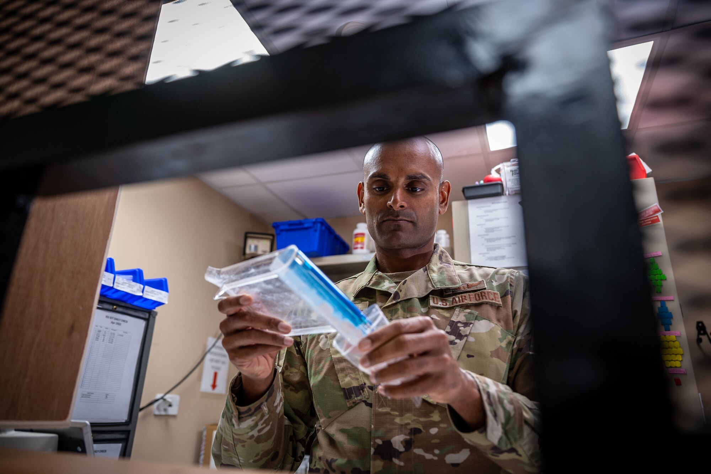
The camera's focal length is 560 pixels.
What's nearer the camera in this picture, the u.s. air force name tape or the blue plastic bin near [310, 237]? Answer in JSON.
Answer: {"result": "u.s. air force name tape"}
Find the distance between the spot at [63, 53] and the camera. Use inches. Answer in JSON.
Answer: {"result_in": 25.7}
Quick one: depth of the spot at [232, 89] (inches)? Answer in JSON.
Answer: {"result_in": 21.5}
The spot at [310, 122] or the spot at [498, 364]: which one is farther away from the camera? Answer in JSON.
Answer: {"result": "spot at [498, 364]"}
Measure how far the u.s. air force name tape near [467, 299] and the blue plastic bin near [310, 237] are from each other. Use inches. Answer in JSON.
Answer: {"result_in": 50.2}
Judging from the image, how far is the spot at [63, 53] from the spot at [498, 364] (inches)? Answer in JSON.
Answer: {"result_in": 30.2}
